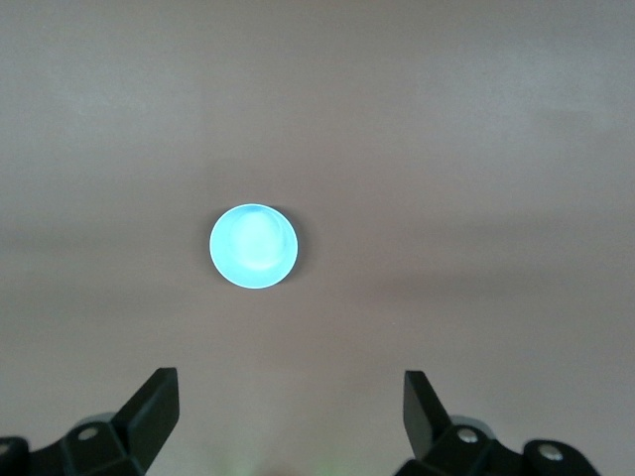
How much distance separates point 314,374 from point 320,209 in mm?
272

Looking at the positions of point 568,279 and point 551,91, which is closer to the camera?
point 551,91

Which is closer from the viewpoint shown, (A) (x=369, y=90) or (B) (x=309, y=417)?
(A) (x=369, y=90)

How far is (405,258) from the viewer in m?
0.583

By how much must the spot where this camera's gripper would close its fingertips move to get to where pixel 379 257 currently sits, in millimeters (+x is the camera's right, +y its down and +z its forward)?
(101, -33, 417)

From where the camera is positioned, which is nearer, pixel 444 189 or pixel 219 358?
pixel 444 189

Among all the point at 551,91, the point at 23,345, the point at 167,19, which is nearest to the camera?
the point at 167,19

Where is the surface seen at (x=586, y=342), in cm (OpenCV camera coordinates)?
(44.1, 17.0, 62.8)

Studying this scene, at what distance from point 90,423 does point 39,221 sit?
56.2 cm

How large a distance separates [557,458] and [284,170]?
1.606ft

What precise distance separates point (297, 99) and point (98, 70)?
0.266 metres

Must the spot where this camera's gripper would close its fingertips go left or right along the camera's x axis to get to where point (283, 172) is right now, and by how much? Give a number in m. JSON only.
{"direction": "left", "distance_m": 0.041}

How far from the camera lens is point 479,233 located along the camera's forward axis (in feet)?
1.895

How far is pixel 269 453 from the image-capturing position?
2.168ft

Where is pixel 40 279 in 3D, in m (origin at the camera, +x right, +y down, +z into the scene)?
(-0.420, 0.059, 0.570)

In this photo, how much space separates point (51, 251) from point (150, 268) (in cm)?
14.5

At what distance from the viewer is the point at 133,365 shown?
24.04 inches

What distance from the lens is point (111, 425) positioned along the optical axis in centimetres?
11.3

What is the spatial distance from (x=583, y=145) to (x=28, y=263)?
0.834 meters

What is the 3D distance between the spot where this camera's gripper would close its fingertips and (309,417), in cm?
53.9

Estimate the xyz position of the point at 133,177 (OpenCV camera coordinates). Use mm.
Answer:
(-264, -89, 540)

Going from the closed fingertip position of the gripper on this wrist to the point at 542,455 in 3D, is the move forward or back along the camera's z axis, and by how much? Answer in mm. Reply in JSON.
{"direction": "back", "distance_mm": 69}

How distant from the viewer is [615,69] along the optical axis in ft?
1.736

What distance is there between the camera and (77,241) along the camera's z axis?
55.9 centimetres

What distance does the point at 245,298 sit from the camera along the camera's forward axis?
0.590 metres

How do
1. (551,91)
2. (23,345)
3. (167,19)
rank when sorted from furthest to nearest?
(23,345) → (551,91) → (167,19)

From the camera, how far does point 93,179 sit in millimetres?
539
